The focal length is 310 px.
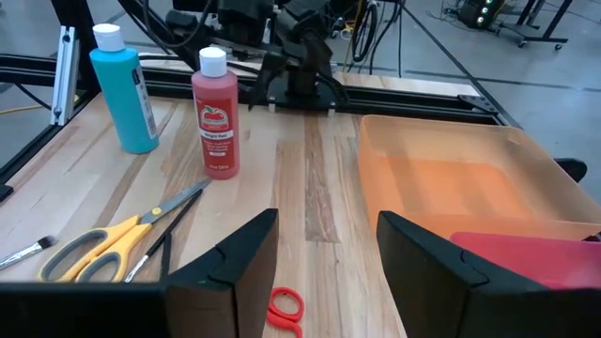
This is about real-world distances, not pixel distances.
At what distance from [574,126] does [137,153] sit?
11.368ft

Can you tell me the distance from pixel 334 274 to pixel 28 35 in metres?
3.767

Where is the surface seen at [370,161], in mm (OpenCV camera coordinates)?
(91, -13, 404)

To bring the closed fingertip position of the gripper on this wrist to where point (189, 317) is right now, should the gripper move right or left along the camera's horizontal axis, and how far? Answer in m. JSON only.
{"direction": "left", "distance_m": 0.026}

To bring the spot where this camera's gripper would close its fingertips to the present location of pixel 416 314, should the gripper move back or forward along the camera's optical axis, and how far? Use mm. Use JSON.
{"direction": "back", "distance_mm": 32}

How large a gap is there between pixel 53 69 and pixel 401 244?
0.699m

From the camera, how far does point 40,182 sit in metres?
0.370

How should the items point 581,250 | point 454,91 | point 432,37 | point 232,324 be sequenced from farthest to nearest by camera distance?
point 432,37
point 454,91
point 581,250
point 232,324

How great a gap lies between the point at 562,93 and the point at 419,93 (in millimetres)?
3619

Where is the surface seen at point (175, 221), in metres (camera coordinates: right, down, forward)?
(-0.144, 0.057, 0.346)

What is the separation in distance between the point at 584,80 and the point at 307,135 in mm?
4538

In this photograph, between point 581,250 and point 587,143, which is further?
point 587,143

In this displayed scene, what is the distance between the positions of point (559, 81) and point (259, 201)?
14.293 ft

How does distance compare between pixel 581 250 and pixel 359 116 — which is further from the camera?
pixel 359 116

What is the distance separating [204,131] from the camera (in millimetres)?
358

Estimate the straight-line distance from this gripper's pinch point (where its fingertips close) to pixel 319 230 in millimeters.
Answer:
259

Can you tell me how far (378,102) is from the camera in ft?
1.921

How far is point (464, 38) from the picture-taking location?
13.948 feet

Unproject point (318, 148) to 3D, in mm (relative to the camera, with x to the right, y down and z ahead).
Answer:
(27, -35, 481)

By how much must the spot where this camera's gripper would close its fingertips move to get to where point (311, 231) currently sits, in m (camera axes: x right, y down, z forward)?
(0.001, 0.053, 0.252)

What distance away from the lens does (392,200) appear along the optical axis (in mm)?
413

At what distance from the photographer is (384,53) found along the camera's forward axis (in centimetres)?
355.1

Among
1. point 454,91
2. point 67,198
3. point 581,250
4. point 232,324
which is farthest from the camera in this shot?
point 454,91

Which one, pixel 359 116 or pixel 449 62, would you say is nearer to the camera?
pixel 359 116

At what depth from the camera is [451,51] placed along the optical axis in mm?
3807

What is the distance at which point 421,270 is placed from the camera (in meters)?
0.074

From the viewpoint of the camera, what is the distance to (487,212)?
414 mm
